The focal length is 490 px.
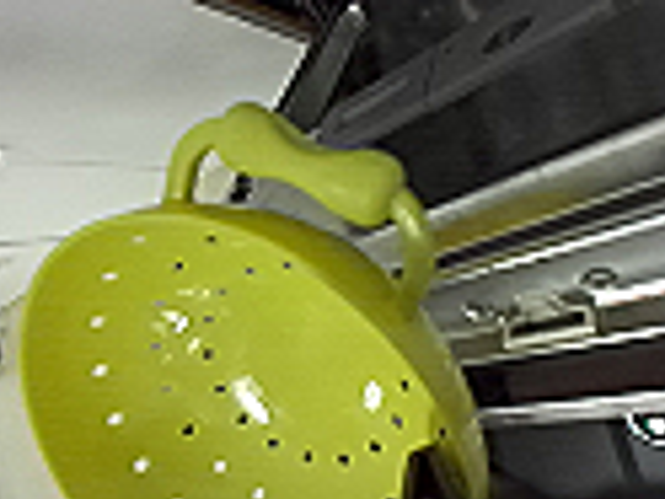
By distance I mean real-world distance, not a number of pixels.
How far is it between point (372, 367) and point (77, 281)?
103 millimetres

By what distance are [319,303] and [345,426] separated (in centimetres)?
4.5

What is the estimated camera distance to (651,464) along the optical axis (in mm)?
449

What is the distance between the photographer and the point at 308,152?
0.122 metres

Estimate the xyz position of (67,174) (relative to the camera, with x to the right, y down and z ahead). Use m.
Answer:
(-0.506, -0.144, 0.978)

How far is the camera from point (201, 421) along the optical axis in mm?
184

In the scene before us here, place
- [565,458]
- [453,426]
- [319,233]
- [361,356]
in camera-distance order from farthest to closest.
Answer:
[565,458]
[361,356]
[319,233]
[453,426]

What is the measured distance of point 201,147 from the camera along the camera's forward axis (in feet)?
0.465

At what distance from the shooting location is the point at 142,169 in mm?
1063

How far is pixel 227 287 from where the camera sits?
183mm

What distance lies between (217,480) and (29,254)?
1431mm

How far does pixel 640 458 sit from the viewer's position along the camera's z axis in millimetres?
454

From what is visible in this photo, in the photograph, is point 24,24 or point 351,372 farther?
point 24,24

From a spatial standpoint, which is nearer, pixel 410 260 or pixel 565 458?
pixel 410 260

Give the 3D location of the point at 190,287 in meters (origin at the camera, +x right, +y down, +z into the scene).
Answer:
(-0.051, 0.014, 0.181)

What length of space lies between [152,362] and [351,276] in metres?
0.099

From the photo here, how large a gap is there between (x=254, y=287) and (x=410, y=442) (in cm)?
7.7

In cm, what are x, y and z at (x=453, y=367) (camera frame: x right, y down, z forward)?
(3.2, 3.1, 12.6)

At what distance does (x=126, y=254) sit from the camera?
0.557 ft

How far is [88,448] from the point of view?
0.567 ft

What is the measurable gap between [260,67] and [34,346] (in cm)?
71.5

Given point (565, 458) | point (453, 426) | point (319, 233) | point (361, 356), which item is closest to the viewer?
point (453, 426)

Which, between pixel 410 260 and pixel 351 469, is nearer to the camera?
pixel 410 260
